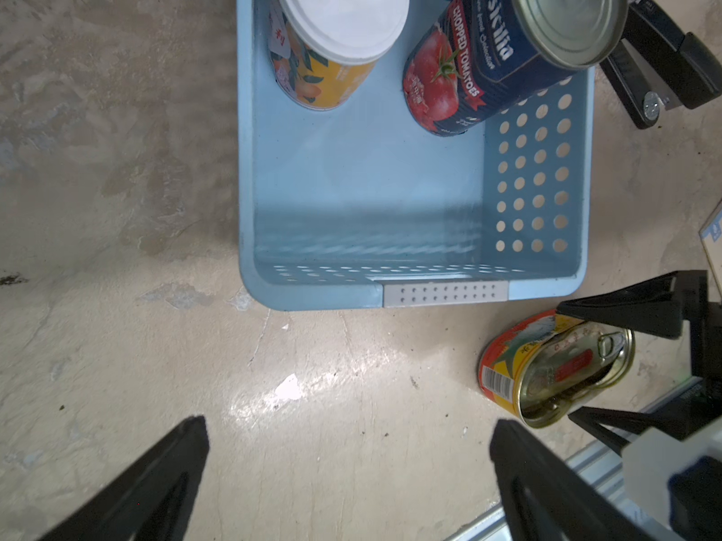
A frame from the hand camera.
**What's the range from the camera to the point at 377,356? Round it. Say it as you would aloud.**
Twenty-four centimetres

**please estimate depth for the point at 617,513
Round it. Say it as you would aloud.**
Six centimetres

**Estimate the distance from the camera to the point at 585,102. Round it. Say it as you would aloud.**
Twenty centimetres

